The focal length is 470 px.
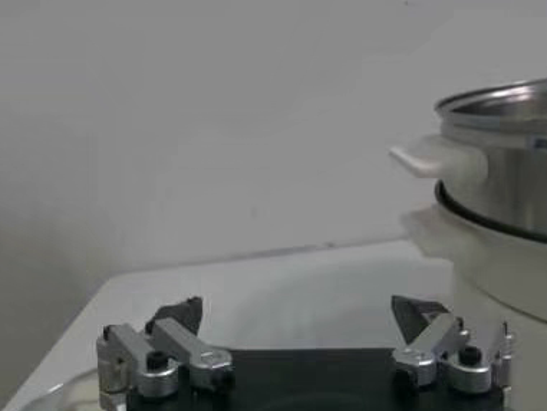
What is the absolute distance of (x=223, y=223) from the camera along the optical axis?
70.5 centimetres

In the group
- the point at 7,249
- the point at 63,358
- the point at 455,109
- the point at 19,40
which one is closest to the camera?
the point at 455,109

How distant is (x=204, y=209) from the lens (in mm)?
698

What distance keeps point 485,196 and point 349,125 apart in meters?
0.37

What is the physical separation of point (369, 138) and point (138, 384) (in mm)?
559

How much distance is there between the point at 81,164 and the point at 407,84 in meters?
0.47

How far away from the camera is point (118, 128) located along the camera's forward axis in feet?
2.18

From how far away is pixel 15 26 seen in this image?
0.62 m

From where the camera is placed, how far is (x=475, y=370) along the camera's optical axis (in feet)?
0.50

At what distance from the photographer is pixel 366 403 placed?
0.475 ft

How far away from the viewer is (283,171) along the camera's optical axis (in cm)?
68.0

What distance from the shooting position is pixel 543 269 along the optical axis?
0.28m

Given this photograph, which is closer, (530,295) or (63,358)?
(530,295)

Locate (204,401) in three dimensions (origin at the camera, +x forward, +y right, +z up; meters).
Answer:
(0.150, -0.022, -0.062)

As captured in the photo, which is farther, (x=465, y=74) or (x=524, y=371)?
(x=465, y=74)

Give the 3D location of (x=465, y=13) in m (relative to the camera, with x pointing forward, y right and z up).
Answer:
(0.611, 0.253, 0.252)

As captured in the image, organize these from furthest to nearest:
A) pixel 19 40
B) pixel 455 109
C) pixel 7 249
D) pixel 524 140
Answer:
pixel 7 249 > pixel 19 40 > pixel 455 109 > pixel 524 140

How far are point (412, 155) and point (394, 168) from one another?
0.35m

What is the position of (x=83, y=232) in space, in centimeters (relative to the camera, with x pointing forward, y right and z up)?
(71.2, -28.6, -4.0)

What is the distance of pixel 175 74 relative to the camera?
2.100 ft

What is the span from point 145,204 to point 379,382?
590 mm

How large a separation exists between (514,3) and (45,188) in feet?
2.30

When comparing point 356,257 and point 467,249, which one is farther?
point 356,257
